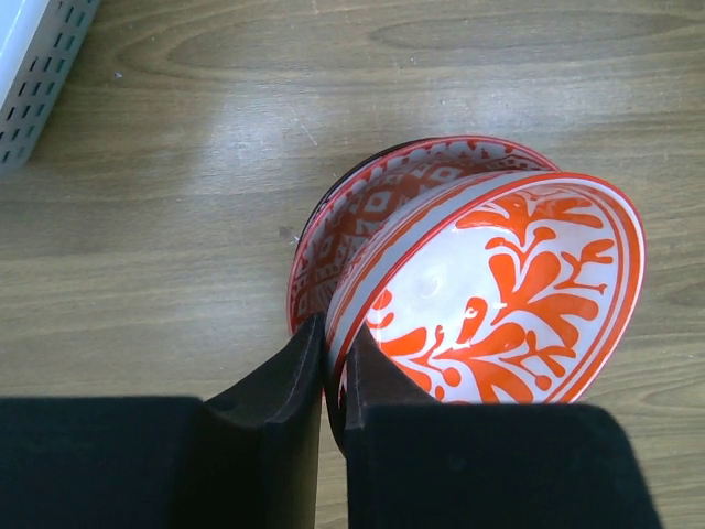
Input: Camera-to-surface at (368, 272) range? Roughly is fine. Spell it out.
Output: Five inches.
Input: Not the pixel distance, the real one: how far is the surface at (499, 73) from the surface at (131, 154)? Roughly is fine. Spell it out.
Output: Seven inches.
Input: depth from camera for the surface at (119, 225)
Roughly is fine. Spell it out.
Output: Nine inches.
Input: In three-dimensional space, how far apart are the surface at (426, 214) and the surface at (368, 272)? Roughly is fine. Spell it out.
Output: One inch.
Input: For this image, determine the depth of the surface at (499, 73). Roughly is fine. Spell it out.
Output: Eight inches.
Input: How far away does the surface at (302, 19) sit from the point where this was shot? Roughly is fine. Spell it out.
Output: Eight inches.
